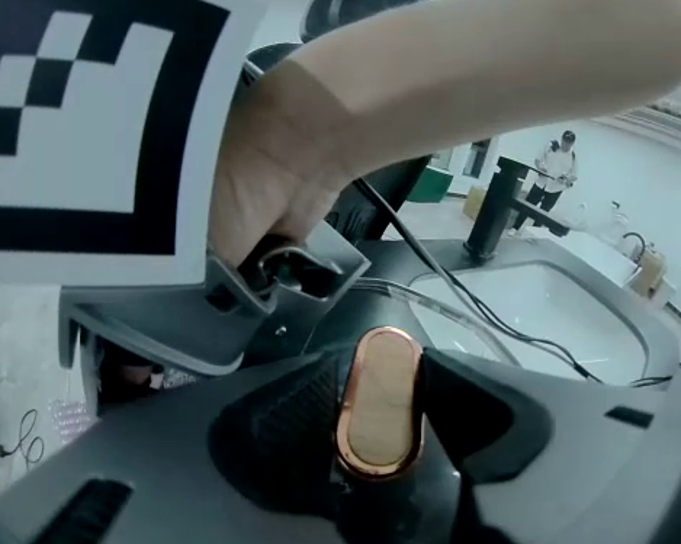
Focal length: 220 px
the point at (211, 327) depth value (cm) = 8.0
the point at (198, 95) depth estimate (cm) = 4.2
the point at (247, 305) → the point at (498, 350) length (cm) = 23.3
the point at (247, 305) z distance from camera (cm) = 8.4
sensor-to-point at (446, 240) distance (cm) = 38.8
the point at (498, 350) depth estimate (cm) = 18.7
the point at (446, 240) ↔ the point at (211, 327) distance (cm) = 40.8
